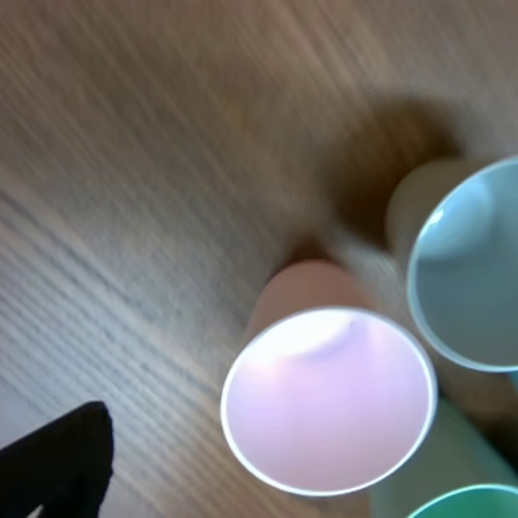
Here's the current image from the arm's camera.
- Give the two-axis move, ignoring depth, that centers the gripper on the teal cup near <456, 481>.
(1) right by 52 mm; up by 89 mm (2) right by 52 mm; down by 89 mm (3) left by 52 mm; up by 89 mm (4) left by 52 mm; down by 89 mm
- 2
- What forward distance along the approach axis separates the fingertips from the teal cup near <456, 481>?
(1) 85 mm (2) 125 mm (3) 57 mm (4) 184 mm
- 3
